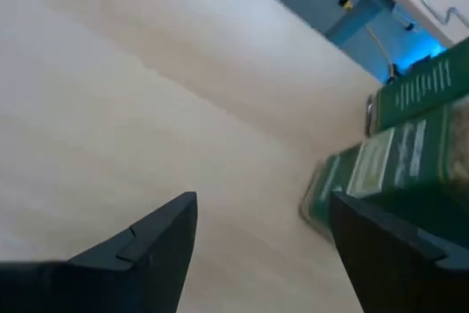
Input: How far do you have to raise or lower the gripper, in its own frame, to point straight at the green-labelled jar at 434,149? Write numbers in words.
Output: Up by twenty-three millimetres
Input: how much to nudge the hand left or right for the green-labelled jar at 434,149
Write numbers in words.
Output: Right by fifty-nine millimetres
Input: how far away is the green-labelled jar at 434,149 from the camera in this shot
Write numbers in words.
Output: One hundred one millimetres
